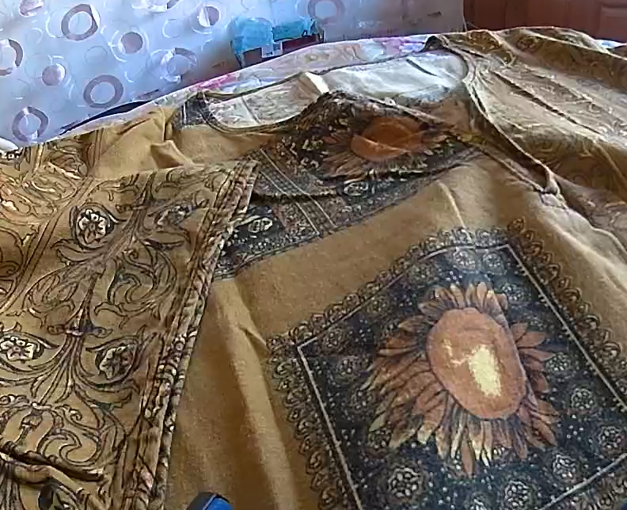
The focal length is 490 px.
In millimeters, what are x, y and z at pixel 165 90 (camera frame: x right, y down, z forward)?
(-568, -629, 1716)

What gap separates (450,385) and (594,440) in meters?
0.038

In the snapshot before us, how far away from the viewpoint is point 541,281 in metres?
0.132

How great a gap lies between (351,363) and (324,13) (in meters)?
1.874

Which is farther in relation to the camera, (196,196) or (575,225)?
(196,196)

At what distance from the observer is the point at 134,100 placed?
1688mm

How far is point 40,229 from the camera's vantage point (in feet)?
0.586

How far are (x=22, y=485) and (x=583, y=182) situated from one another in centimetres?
21.3

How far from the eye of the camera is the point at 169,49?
1.637 m

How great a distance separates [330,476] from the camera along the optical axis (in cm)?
10.0

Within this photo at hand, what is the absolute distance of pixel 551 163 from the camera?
175mm

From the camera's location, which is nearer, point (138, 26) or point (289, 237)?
point (289, 237)

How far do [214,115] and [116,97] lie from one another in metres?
1.622

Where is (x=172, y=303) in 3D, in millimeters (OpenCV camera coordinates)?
(-47, 14, 158)

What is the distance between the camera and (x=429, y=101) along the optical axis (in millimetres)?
240

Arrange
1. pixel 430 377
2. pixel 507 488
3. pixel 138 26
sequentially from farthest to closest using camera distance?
pixel 138 26 → pixel 430 377 → pixel 507 488

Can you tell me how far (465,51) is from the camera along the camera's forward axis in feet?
1.011

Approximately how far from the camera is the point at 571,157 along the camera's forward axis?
174 mm

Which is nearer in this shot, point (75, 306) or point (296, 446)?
point (296, 446)

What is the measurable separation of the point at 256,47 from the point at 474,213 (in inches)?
64.97

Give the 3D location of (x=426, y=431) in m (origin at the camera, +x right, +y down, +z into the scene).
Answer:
(0.025, 0.039, 0.102)

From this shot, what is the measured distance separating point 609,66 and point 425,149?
17.1 cm

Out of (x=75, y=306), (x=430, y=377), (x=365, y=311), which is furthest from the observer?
(x=75, y=306)
